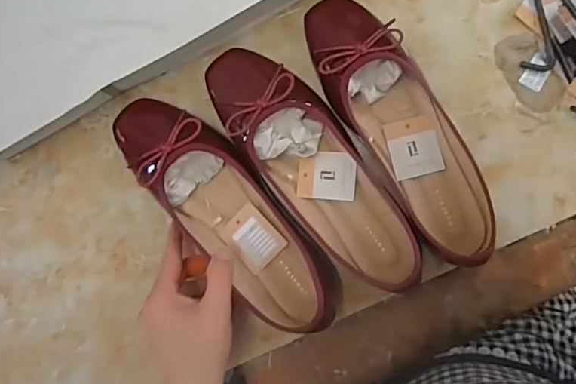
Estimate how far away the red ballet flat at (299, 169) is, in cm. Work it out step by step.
Edges: (223, 53), (411, 288)
Physical size ≈ 25.4 cm
Size in pixels = sqrt((411 - 223)^2 + (288 - 53)^2) = 301 px
Focal length ≈ 480 px
Depth = focal length * physical size / size in pixels = 480 * 25.4 / 301 = 40.5 cm
